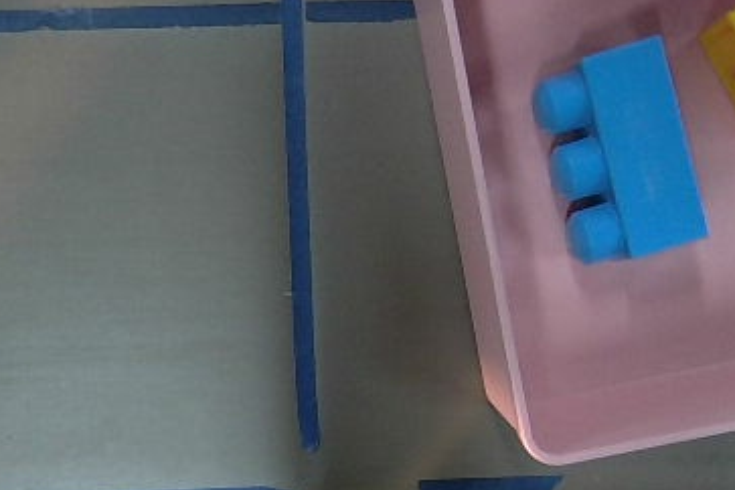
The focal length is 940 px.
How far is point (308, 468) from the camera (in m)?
0.481
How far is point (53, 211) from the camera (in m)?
0.464
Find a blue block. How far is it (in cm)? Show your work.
Pixel: (622, 162)
Endpoints: (593, 56), (643, 254)
Size in the image = sqrt((643 - 593)**2 + (254 - 56)**2) = 204 px
Actual size ~ 9.3 cm
Distance = focal length * actual size / size in the image = 940 * 9.3 / 204 = 42.9 cm
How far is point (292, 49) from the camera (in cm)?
45.9
